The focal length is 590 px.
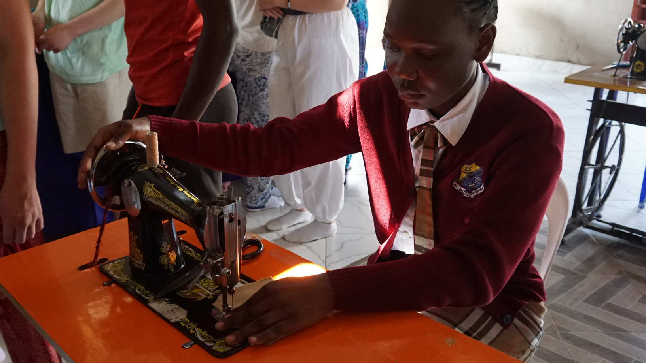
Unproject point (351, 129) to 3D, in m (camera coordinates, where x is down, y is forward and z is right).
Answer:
(-0.12, 1.35, 0.06)

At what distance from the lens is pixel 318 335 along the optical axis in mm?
907

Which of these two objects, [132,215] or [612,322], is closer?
[132,215]

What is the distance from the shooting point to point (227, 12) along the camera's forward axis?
1.46 meters

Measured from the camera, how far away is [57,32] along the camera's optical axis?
197 centimetres

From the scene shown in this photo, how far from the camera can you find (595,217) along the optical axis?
3.24m

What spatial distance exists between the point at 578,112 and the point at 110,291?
5288mm

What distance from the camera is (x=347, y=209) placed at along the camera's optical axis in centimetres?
336

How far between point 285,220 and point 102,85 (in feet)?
3.92

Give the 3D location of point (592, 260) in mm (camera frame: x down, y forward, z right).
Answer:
(376, 2884, 1272)

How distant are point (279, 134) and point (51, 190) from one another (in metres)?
1.65

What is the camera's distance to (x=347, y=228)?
3.10m

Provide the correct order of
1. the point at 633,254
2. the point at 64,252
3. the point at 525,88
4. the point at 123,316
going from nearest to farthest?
the point at 123,316
the point at 64,252
the point at 633,254
the point at 525,88

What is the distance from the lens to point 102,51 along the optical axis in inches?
84.3

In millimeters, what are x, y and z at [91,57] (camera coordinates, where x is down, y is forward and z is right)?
(-457, 2137, -850)

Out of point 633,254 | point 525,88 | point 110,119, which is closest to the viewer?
point 110,119

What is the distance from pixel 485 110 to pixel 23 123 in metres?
0.91

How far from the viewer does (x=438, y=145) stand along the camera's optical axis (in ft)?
3.76

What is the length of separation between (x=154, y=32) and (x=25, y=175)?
22.4 inches

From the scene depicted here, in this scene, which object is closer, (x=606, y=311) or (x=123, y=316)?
(x=123, y=316)

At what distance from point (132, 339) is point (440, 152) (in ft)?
2.14

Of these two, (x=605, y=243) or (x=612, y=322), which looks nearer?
(x=612, y=322)

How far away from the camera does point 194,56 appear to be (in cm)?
150
